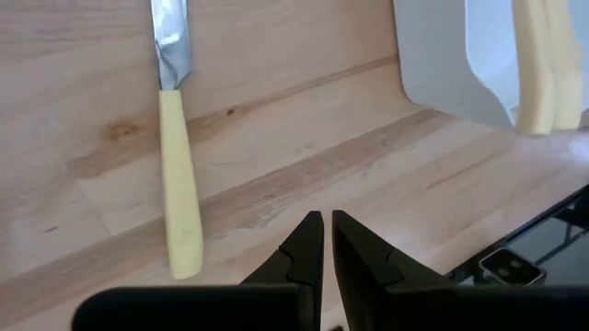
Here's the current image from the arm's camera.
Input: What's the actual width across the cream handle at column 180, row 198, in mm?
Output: 16 millimetres or so.
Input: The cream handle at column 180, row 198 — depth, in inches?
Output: Somewhere near 6.5 inches.
